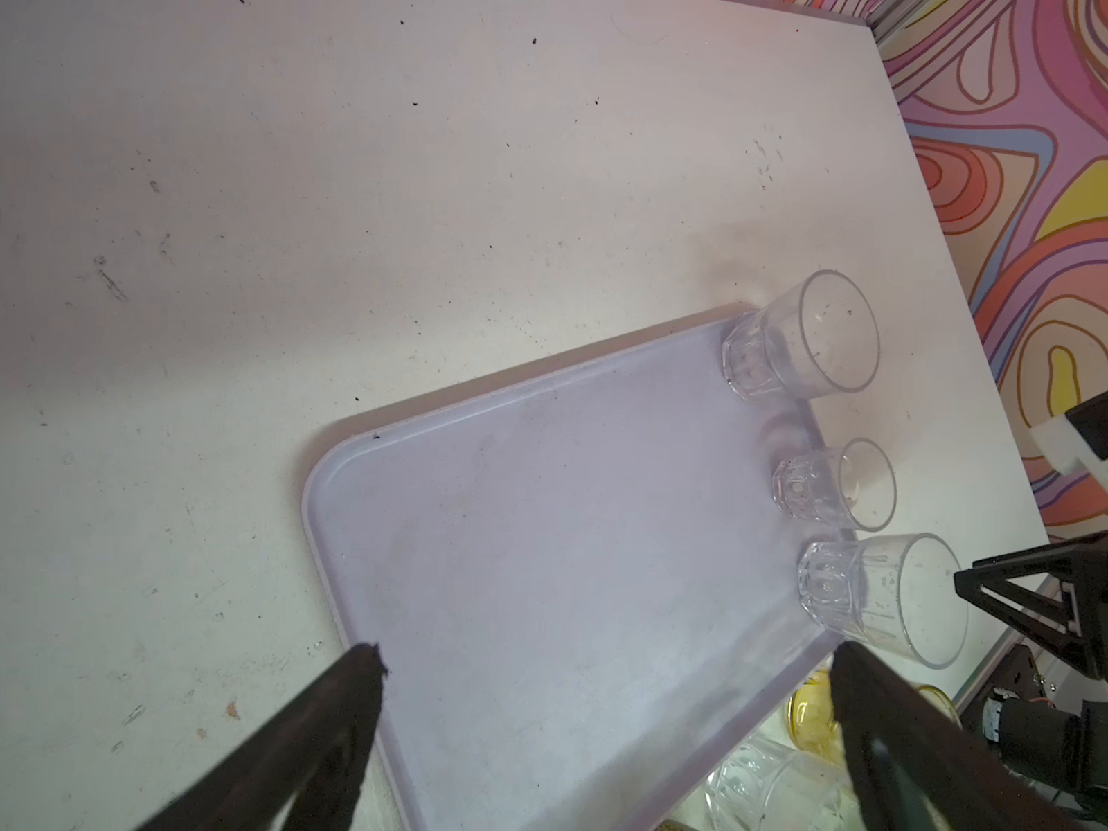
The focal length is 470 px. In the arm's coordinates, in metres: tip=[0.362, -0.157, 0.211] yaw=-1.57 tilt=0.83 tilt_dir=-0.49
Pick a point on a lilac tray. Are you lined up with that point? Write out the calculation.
Lilac tray: pixel (558, 546)
Where the gripper would land if lowered straight down: (445, 584)
Error right in the picture ≈ 0.068 m
Error up in the picture ≈ 0.018 m
Picture right, in the arm's axes = (cos(yaw), sin(yaw)) = (cos(-1.57), sin(-1.57)) = (0.001, -1.000)
Picture up, in the arm's axes = (-sin(yaw), cos(yaw)) = (1.000, 0.001)
Move = error right × picture right + error up × picture up = 0.068 × (0.001, -1.000) + 0.018 × (1.000, 0.001) = (0.018, -0.068) m
New position = tip + move = (0.362, -0.157) + (0.018, -0.068) = (0.380, -0.225) m
Length of the move = √(0.018² + (-0.068)²) = 0.070 m
Lined up (within 0.02 m)? 0.070 ≥ 0.02, so no
